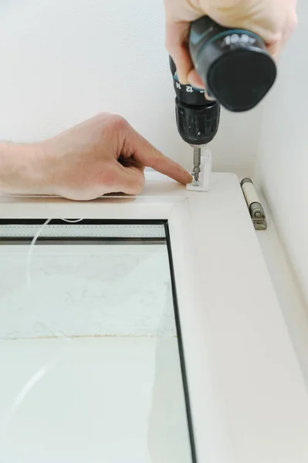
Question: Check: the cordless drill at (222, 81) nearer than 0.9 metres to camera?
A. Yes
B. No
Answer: A

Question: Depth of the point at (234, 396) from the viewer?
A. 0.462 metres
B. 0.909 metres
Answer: B

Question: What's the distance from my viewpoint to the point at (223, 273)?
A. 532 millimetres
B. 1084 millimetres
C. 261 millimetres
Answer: B

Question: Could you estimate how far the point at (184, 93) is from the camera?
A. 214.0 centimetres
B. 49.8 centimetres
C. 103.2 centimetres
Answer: C

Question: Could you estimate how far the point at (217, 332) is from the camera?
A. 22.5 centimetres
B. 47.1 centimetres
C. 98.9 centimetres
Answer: C

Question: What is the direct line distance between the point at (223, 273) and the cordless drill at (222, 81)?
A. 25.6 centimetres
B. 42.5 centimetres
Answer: B

